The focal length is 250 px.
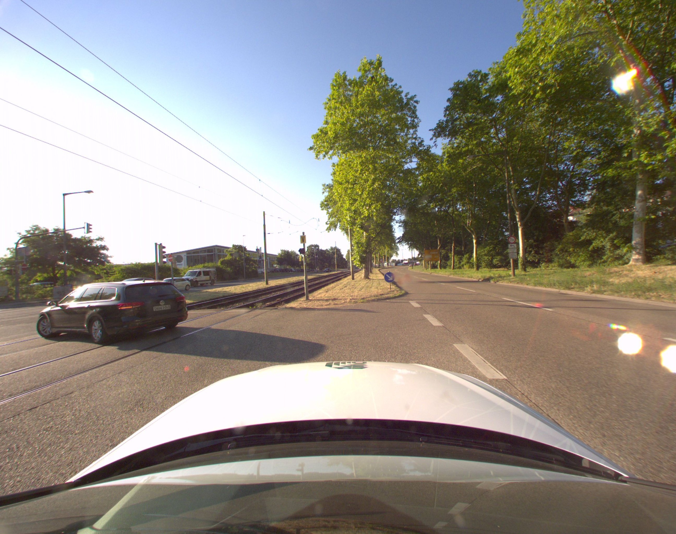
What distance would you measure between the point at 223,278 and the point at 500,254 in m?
50.9

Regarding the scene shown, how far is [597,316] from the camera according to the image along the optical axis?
6.63 metres

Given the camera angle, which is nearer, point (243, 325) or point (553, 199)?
point (243, 325)

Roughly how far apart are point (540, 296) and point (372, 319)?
8605 mm

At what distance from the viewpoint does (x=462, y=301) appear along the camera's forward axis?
10.0 meters

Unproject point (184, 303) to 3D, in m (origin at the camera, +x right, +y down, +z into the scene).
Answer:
(-4.10, 0.97, 6.54)

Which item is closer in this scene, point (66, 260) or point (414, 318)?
point (414, 318)

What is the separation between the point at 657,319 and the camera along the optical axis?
614 centimetres

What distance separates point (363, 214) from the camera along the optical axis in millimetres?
21765

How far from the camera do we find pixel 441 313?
7666 millimetres

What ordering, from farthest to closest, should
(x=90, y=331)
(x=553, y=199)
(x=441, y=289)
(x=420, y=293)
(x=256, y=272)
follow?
1. (x=256, y=272)
2. (x=553, y=199)
3. (x=441, y=289)
4. (x=420, y=293)
5. (x=90, y=331)

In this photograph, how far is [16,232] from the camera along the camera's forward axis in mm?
25198

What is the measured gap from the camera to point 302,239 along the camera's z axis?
1241cm

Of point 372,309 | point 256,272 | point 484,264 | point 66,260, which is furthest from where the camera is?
point 256,272

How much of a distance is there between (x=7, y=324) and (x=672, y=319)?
2187 centimetres

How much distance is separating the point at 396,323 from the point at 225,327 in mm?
4651

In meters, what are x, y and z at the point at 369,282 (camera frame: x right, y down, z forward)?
(2.19, 1.40, 20.86)

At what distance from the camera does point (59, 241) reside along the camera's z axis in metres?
25.2

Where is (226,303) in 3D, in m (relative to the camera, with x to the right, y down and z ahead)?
(-6.36, 2.08, 13.87)

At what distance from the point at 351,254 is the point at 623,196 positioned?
69.0 feet

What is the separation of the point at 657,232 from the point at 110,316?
96.0 feet

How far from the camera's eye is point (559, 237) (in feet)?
101

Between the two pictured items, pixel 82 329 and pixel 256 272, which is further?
pixel 256 272
